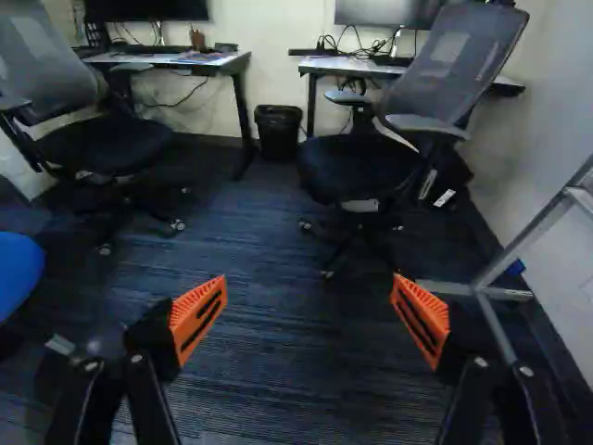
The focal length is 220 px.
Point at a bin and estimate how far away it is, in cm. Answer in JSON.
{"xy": [279, 131], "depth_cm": 175.5}
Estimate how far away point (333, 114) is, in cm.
183.8
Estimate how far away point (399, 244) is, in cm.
131.4
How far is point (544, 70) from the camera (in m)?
1.025
